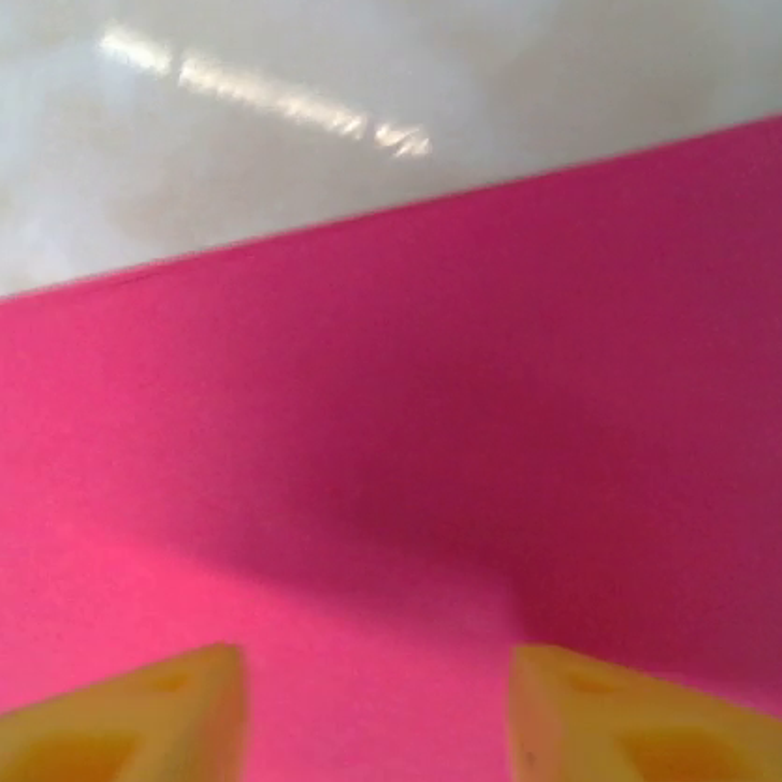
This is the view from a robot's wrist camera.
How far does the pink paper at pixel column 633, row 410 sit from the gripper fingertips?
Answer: The distance from the fingertips to the pink paper at pixel column 633, row 410 is 47 millimeters.
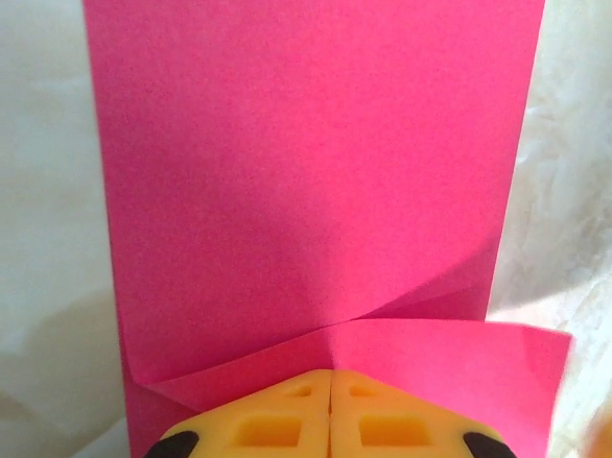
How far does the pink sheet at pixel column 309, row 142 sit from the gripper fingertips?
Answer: The distance from the fingertips to the pink sheet at pixel column 309, row 142 is 56 millimeters.
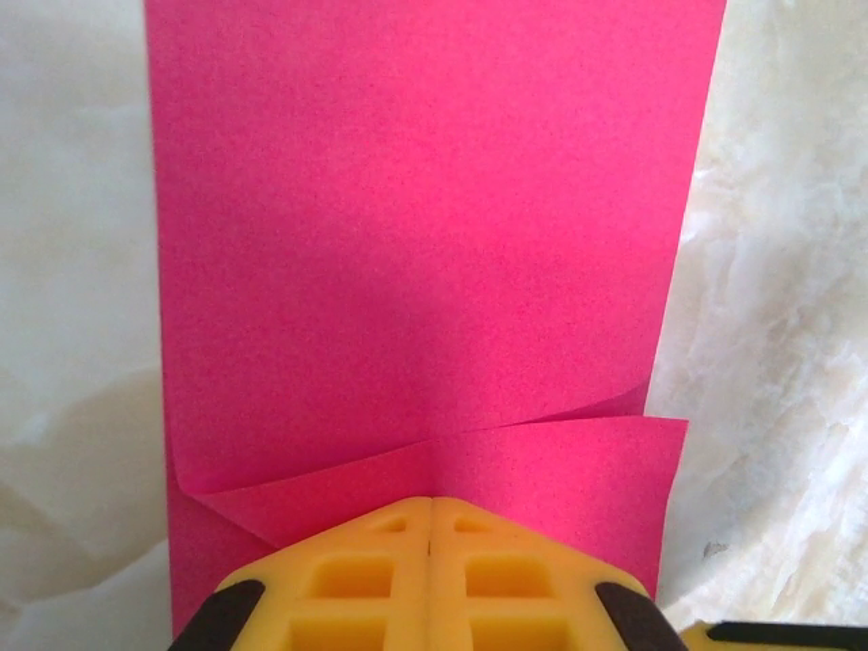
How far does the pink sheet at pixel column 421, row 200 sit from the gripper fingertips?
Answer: The distance from the fingertips to the pink sheet at pixel column 421, row 200 is 56 millimeters.
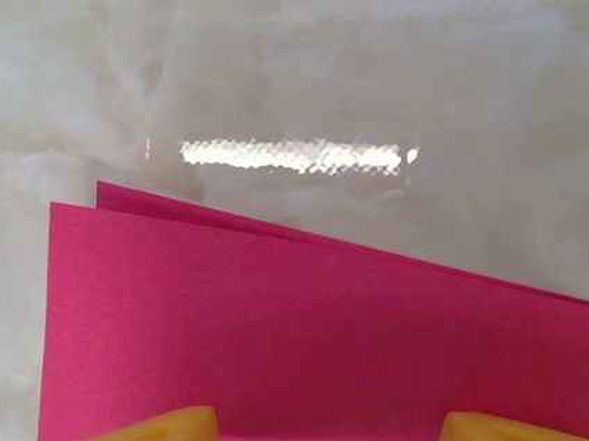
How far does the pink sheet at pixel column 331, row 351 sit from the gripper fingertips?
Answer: The distance from the fingertips to the pink sheet at pixel column 331, row 351 is 14 millimeters.
